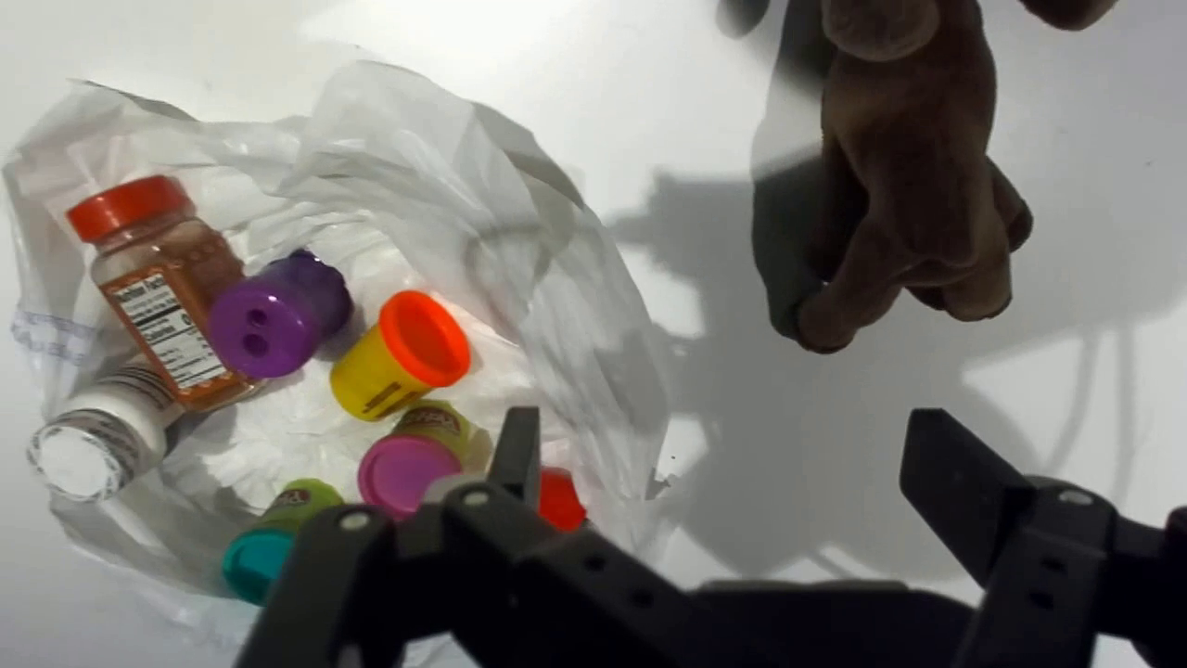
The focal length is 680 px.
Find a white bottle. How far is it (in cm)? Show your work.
Position in the image: (100, 443)
Edge pixels: (77, 392), (134, 477)
Size in the image = √((134 - 77)² + (477 - 392)²) = 102 px
Real size ≈ 4.6 cm
Distance from the camera = focal length × real size / size in the image = 680 × 4.6 / 102 = 30.7 cm
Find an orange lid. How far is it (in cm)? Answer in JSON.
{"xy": [146, 198], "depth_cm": 30.0}
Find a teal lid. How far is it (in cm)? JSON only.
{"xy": [257, 553], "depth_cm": 35.2}
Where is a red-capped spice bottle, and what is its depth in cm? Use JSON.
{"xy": [167, 265], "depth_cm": 30.1}
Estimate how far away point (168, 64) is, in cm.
31.0
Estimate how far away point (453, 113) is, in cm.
24.8
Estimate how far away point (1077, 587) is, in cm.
8.7
